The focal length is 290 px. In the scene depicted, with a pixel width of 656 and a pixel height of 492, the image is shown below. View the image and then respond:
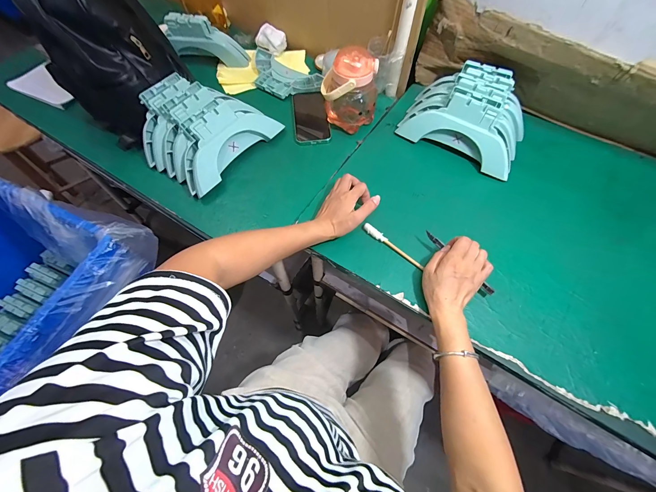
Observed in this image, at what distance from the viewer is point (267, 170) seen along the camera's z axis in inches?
24.81

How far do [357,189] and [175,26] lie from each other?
0.648m

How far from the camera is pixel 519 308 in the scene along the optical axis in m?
0.479

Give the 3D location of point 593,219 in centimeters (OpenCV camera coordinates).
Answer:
(50.9, -5.1, 55.2)

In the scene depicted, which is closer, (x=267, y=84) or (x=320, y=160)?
(x=320, y=160)

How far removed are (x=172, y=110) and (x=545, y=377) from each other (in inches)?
32.01

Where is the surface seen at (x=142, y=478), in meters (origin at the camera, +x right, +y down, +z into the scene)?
(-0.086, 0.107, 0.133)

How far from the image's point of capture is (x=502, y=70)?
0.595 meters

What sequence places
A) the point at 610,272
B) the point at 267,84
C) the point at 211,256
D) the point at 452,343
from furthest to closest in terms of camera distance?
the point at 267,84 → the point at 610,272 → the point at 452,343 → the point at 211,256

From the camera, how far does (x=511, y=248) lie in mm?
531

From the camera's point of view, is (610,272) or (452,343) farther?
(610,272)

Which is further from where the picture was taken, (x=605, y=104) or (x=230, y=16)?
(x=230, y=16)

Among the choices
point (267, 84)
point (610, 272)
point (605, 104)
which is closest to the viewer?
point (610, 272)

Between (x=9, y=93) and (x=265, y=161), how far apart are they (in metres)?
0.748

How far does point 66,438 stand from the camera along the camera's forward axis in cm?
11.8

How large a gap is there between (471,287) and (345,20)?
68.4 centimetres

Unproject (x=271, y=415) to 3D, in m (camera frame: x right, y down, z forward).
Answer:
(-0.048, 0.143, 0.244)

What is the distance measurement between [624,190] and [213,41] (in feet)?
3.277

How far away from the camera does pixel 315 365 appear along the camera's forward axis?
61.6 cm

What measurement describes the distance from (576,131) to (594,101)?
15.2 centimetres

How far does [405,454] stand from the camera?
22.15 inches

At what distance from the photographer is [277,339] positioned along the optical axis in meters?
1.169

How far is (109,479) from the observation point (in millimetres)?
119
